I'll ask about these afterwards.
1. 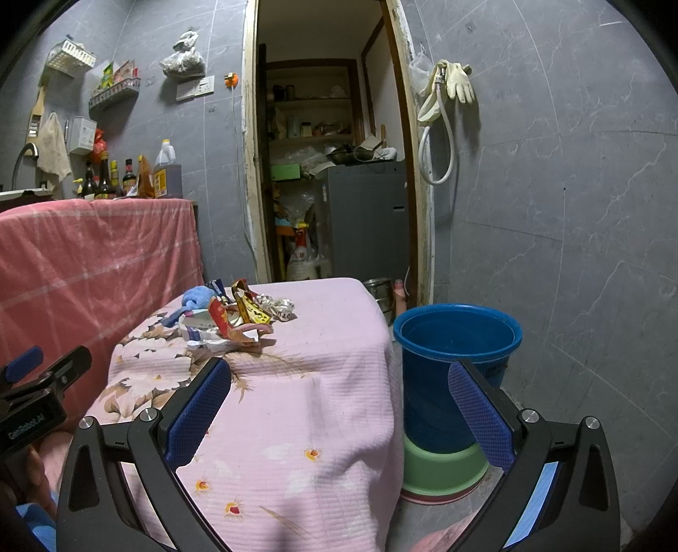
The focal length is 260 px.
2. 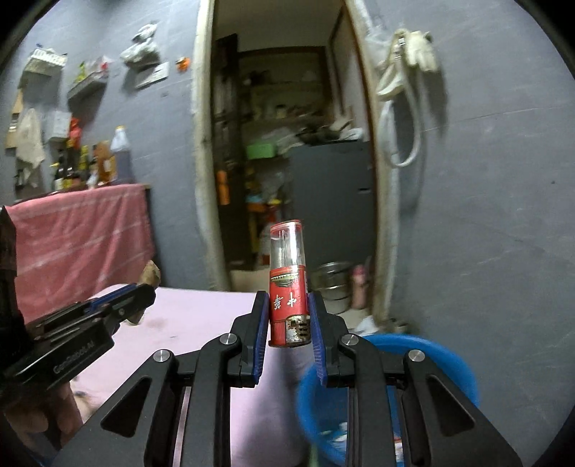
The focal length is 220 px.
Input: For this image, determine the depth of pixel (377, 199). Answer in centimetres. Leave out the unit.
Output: 85.9
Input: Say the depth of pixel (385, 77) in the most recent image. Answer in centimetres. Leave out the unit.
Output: 56.0
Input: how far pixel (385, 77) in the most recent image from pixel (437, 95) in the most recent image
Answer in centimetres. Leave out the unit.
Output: 19.8
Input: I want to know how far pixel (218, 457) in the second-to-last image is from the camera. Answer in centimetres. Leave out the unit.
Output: 16.7
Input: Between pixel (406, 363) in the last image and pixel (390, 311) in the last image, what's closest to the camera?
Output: pixel (406, 363) in the last image
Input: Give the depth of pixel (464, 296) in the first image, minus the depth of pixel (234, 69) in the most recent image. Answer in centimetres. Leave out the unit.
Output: -30.4
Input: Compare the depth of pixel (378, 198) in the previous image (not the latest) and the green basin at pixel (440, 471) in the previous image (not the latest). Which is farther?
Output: pixel (378, 198) in the previous image (not the latest)
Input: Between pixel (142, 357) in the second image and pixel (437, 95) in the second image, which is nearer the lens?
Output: pixel (142, 357) in the second image
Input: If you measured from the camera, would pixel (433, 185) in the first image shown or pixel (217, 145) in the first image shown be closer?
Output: pixel (217, 145) in the first image shown
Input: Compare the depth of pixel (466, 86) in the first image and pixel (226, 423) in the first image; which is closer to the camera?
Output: pixel (226, 423) in the first image
